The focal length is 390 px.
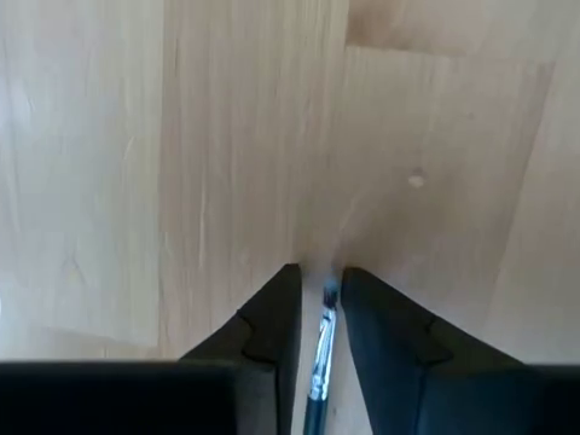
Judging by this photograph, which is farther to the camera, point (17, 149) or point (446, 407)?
point (17, 149)

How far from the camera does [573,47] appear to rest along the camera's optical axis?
0.273ft

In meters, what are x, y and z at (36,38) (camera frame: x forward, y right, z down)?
(0.103, -0.067, -0.048)

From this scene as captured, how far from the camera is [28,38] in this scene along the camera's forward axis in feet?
0.339

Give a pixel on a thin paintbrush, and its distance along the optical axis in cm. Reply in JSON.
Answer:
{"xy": [323, 344], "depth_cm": 11.2}

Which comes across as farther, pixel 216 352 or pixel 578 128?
pixel 578 128

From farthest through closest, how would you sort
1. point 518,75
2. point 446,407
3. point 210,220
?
1. point 210,220
2. point 518,75
3. point 446,407

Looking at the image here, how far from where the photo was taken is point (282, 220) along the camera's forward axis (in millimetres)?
106

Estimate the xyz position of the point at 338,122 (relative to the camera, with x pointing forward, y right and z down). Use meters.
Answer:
(0.096, 0.012, -0.023)

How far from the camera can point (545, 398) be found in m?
0.037

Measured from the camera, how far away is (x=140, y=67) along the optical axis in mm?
100

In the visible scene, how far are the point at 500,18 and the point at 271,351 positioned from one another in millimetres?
84

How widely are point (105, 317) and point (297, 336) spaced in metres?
0.067

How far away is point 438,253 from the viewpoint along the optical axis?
101mm

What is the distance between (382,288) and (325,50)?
0.057m

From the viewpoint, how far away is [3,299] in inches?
5.13

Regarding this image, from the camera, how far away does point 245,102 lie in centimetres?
9.8
